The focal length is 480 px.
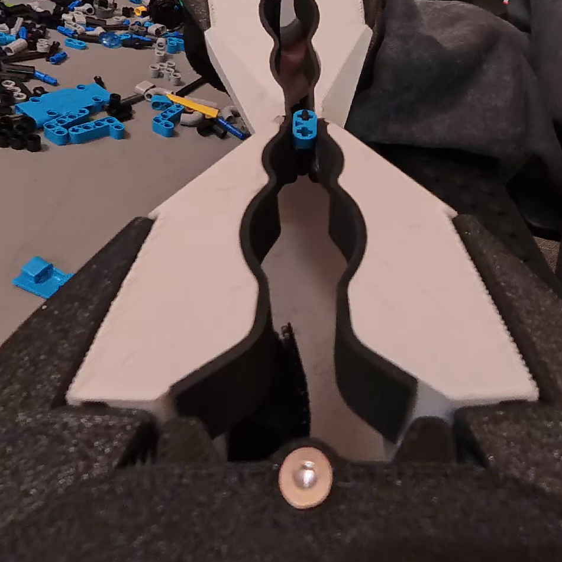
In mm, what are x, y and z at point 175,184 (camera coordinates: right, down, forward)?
(-64, -62, 289)

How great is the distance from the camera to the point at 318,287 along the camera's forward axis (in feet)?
0.885

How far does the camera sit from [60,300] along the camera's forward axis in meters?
0.082

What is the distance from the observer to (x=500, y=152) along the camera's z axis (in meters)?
0.326

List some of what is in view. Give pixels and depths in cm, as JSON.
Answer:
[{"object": "small blue two-hole connector", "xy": [303, 129], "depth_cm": 13.3}]

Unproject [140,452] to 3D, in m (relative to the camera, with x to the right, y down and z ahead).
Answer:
(-0.017, 0.020, 0.067)

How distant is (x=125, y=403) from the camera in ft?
0.229

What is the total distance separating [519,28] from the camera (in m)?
0.327

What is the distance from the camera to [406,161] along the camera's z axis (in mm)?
336

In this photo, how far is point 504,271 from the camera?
82mm

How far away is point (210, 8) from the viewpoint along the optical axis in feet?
0.531
